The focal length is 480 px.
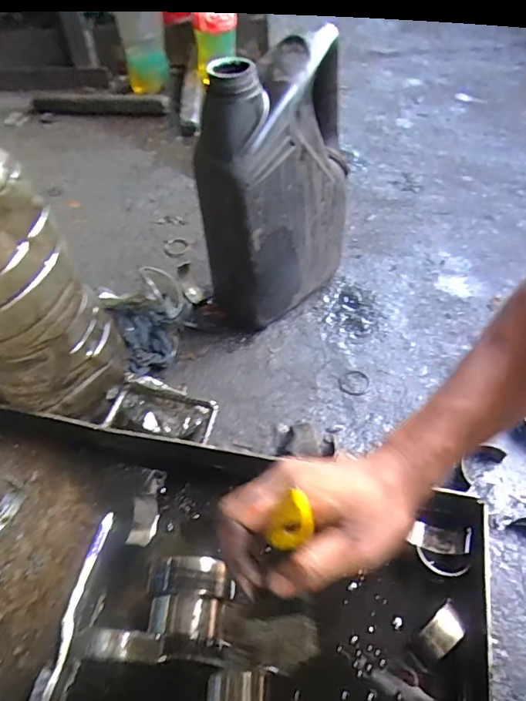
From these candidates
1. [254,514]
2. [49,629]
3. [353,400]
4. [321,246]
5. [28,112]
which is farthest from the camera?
[28,112]

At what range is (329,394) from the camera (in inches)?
25.04

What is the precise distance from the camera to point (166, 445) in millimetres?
536

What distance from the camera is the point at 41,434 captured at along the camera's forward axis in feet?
2.037

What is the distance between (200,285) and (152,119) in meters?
0.526

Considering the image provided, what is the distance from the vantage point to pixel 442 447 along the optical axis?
308 mm

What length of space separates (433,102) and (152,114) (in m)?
0.606

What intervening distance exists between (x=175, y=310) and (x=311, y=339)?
0.217 m

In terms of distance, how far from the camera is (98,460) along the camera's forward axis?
1.952 feet

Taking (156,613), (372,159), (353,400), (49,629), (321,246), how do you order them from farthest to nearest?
(372,159) > (321,246) > (353,400) > (49,629) > (156,613)

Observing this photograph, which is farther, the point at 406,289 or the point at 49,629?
the point at 406,289

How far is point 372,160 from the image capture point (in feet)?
3.268

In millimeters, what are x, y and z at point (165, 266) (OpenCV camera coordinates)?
(-164, -142, 797)

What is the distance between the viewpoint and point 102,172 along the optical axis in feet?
3.547

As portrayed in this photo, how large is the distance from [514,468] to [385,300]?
0.994 ft

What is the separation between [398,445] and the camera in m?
0.317

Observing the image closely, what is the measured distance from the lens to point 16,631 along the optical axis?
46.9cm

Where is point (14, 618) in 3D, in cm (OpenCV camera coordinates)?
(-24.9, 26.9, 47.7)

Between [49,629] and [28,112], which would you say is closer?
[49,629]

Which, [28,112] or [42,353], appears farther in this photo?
[28,112]

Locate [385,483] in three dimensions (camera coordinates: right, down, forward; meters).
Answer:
(0.077, 0.084, 0.298)

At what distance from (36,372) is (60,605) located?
0.242m

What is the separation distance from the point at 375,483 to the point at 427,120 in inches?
39.66
